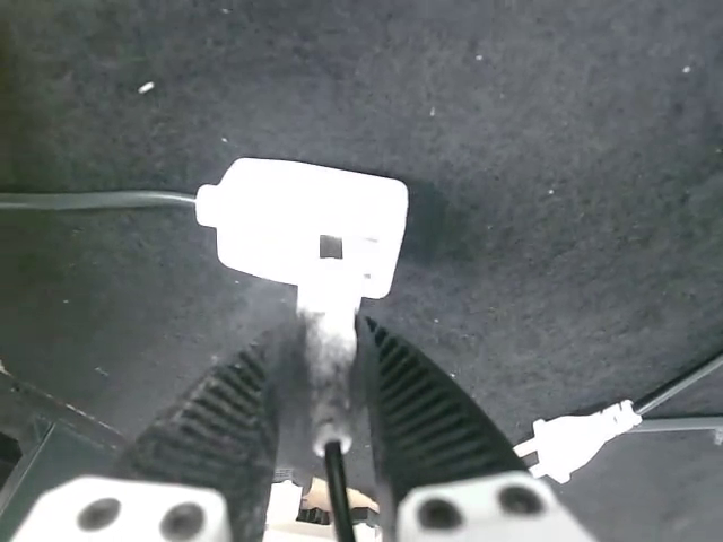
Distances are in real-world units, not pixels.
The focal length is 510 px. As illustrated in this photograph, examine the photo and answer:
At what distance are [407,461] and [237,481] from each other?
28 millimetres

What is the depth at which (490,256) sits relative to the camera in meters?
0.155

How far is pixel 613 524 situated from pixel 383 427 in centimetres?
21.5

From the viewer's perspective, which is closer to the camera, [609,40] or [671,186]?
[609,40]

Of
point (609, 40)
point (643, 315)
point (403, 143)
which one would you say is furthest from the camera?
point (643, 315)

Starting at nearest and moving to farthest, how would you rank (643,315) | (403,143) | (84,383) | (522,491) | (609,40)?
(522,491) < (609,40) < (403,143) < (643,315) < (84,383)

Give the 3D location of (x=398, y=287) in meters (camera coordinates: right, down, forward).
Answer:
(0.014, 0.008, 0.166)

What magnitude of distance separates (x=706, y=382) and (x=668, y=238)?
70 millimetres

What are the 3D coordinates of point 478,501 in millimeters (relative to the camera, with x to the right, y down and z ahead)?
(18, 35, 76)

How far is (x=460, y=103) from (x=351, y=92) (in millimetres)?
27

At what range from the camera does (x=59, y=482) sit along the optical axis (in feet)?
0.756

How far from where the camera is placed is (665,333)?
16.8 cm

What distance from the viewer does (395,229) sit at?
0.137 metres

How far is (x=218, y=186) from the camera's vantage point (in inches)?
5.57

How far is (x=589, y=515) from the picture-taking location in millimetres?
245

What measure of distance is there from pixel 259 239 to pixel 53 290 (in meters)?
0.089

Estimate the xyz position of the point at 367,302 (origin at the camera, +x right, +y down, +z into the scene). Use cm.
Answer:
(0.4, 1.3, 17.1)

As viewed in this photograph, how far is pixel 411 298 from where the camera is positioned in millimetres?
168

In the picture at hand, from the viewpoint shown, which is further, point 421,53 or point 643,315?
point 643,315

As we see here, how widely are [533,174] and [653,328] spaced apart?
7.3 cm

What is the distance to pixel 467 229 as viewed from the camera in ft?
0.490

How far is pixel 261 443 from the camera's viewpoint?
9.4 cm

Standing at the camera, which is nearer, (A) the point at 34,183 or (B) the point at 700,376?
(A) the point at 34,183
